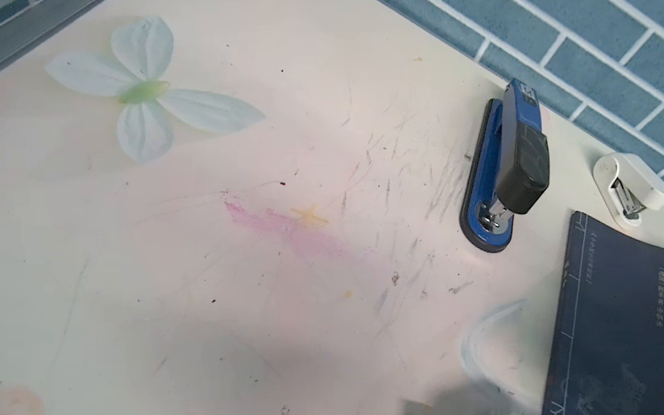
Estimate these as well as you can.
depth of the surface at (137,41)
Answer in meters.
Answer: 0.311
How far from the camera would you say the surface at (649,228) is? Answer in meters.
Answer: 0.338
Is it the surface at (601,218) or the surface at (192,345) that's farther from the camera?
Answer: surface at (601,218)
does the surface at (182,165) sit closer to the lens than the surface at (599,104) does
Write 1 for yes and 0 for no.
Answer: 1
